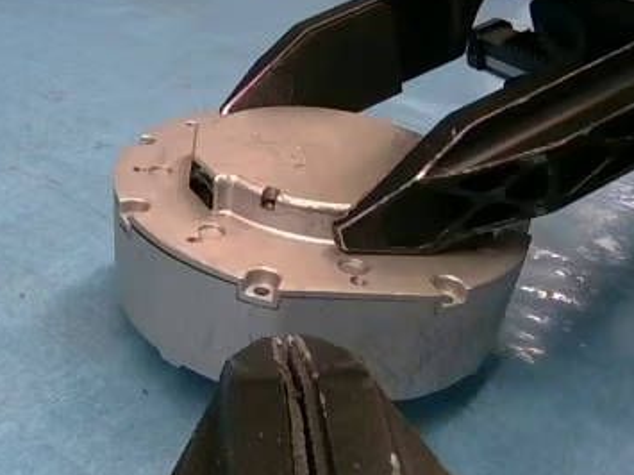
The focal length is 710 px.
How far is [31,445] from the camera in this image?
0.425 feet

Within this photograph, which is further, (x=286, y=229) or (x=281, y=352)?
(x=286, y=229)

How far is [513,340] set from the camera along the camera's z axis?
18.9 centimetres

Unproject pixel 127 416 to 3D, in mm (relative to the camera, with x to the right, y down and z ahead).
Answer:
(-39, 37, 141)

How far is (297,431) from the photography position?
0.073 meters

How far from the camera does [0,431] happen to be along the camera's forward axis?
0.429 feet

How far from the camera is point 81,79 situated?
29.4cm

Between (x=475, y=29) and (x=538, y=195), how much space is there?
87 mm

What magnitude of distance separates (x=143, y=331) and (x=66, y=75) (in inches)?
7.58

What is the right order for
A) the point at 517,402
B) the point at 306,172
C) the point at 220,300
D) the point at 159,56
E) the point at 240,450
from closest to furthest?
the point at 240,450, the point at 220,300, the point at 306,172, the point at 517,402, the point at 159,56

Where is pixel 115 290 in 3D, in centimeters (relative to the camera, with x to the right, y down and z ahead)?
(-5.1, 1.4, 17.5)

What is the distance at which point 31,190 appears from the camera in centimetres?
20.9

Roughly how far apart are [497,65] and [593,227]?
0.236 ft

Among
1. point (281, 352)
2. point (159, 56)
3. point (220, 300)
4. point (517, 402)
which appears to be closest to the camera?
point (281, 352)

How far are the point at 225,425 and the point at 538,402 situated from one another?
11.5 cm

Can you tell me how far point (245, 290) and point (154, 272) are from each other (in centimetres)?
1.9

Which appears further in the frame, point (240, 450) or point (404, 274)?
point (404, 274)

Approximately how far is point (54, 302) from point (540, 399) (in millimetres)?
117

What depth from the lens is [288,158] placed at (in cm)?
14.8

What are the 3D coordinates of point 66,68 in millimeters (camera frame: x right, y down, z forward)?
(-110, -74, 303)

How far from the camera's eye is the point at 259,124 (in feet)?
0.544

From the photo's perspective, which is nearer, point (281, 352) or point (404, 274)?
point (281, 352)

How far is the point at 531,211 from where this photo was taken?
144 mm
